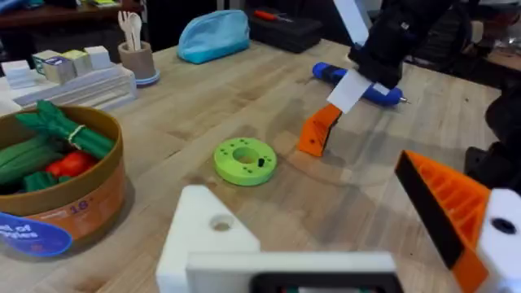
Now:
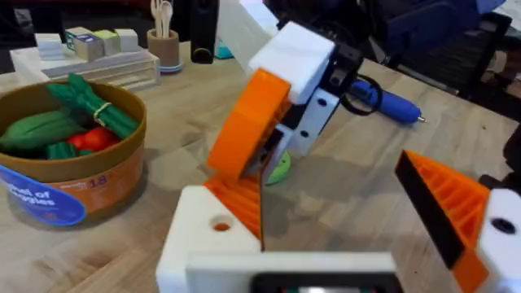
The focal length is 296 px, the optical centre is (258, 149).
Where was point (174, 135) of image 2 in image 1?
[157, 148]
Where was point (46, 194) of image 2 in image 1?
[27, 227]
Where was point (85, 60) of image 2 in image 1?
[58, 83]
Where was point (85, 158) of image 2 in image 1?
[64, 185]
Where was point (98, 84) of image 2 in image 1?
[69, 107]
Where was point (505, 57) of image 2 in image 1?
[482, 26]
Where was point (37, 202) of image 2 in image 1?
[20, 236]
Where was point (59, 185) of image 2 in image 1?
[39, 216]
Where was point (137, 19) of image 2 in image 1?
[114, 32]
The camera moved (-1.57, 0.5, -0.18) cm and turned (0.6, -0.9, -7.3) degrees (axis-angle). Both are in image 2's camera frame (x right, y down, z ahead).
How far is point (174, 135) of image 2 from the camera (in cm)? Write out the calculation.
Match in image 1: (157, 148)
Lens distortion: small
Without the rotation = (157, 148) rotated by (-0.6, 0.9, 7.3) degrees = (163, 139)
Disparity in x = 163 - 174 = -11 px
Pixels from centre = 163 - 258 = -95 px
Depth = (focal length * move right - pixels from centre * move ahead) / disparity = (296 * (-1.57) - (-95) * (-0.18)) / (-11) = (-464.72 - 17.1) / (-11) = -481.82 / (-11) = 43.8 cm
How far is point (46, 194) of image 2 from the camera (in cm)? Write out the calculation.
Match in image 1: (27, 227)
Lens distortion: small
Without the rotation = (27, 227) rotated by (-0.6, 0.9, 7.3) degrees = (26, 200)
Disparity in x = 26 - 46 = -20 px
Pixels from centre = 26 - 258 = -232 px
Depth = (focal length * move right - pixels from centre * move ahead) / disparity = (296 * (-1.57) - (-232) * (-0.18)) / (-20) = (-464.72 - 41.76) / (-20) = -506.48 / (-20) = 25.3 cm
